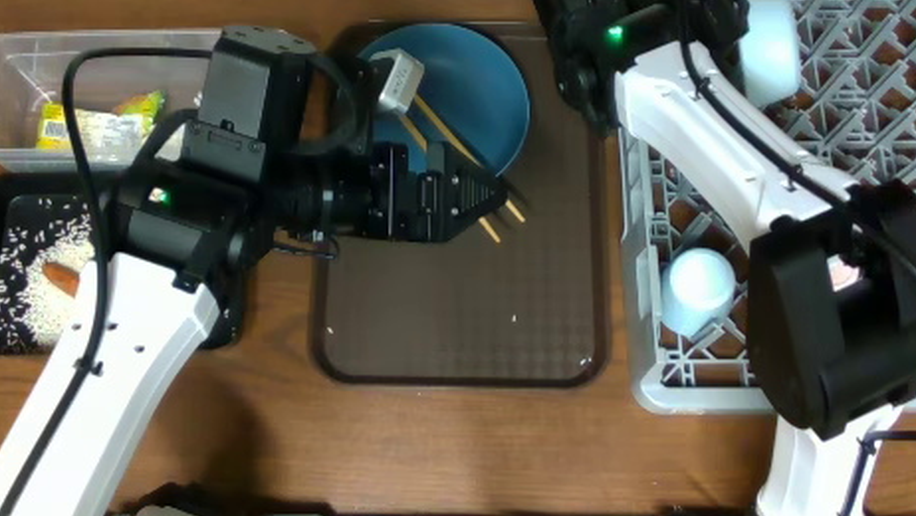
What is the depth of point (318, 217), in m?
0.579
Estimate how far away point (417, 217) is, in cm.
58.9
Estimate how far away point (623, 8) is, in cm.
69.9
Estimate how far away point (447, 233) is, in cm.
58.2
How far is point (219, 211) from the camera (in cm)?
47.7
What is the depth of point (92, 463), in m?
0.421
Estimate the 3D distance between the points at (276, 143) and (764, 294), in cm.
29.2
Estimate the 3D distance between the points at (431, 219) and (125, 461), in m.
0.228
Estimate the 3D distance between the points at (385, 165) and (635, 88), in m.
0.177
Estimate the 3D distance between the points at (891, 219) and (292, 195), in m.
0.341
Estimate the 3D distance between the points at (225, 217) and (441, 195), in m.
0.153
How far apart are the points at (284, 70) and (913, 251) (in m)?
0.361
